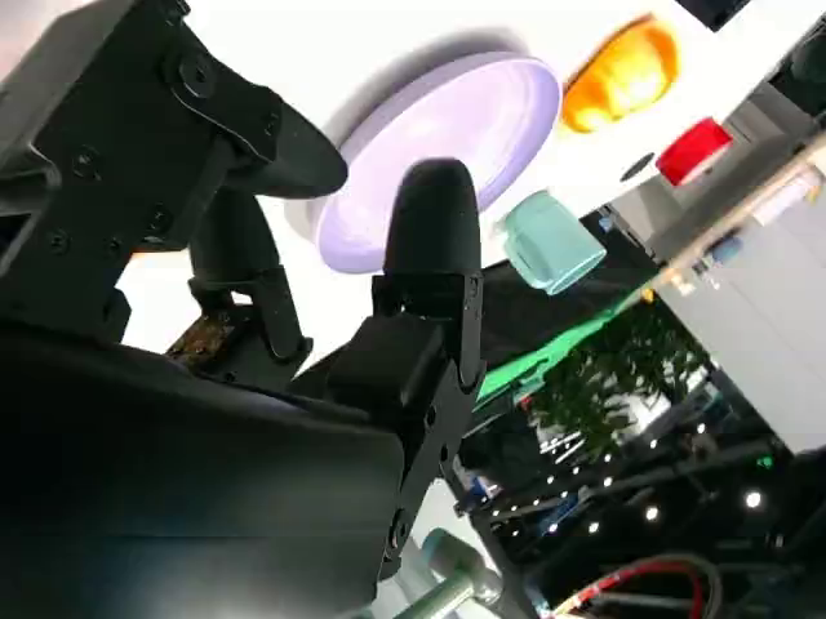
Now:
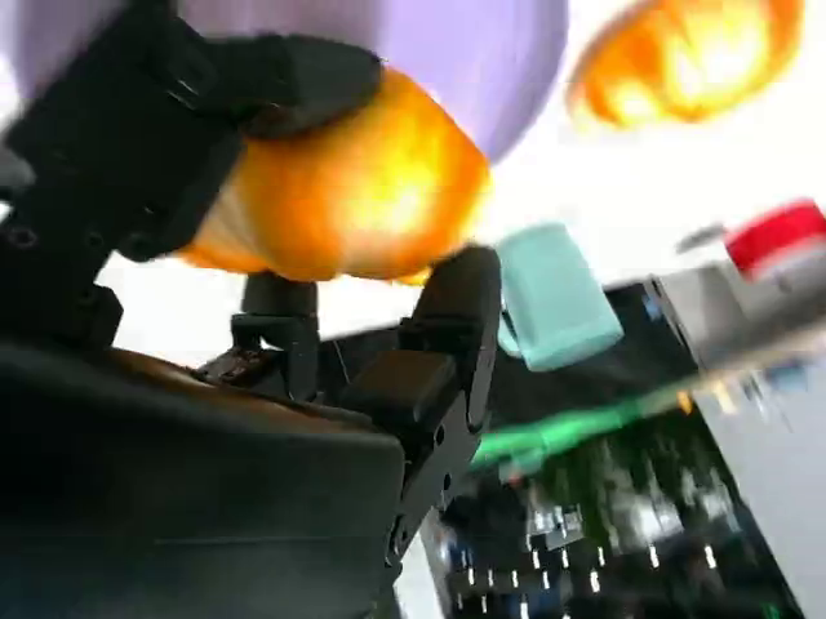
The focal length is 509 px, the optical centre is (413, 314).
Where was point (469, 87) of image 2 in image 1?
[496, 134]
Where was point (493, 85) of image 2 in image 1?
[511, 130]
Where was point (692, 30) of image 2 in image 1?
[618, 74]
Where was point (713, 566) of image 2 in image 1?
[702, 431]
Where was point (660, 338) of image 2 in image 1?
[616, 244]
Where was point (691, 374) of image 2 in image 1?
[652, 271]
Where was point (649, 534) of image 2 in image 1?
[642, 420]
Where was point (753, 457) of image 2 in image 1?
[714, 326]
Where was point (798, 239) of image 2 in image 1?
[707, 150]
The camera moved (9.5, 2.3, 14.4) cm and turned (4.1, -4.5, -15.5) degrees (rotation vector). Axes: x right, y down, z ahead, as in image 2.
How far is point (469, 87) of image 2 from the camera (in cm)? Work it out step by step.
Match in image 1: (496, 134)
Lens distortion: small
With the camera's turn undone = (496, 134) rotated by (-4.1, 4.5, 15.5) degrees = (576, 204)
Shift in y = 204 − 87 = 117 px
Pixels from centre = 204 − 314 = -110 px
Depth = (focal length × move down − pixels from centre × move ahead) / shift = (509 × 2.3 − (-110) × 14.4) / 117 = (1170.7 − (-1584)) / 117 = 2754.7 / 117 = 23.5 cm
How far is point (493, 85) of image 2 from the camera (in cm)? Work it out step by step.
Match in image 1: (511, 130)
Lens distortion: small
With the camera's turn undone = (511, 130) rotated by (-4.1, 4.5, 15.5) degrees = (591, 204)
Shift in y = 204 − 85 = 119 px
Pixels from centre = 204 − 314 = -110 px
Depth = (focal length × move down − pixels from centre × move ahead) / shift = (509 × 2.3 − (-110) × 14.4) / 119 = (1170.7 − (-1584)) / 119 = 2754.7 / 119 = 23.1 cm
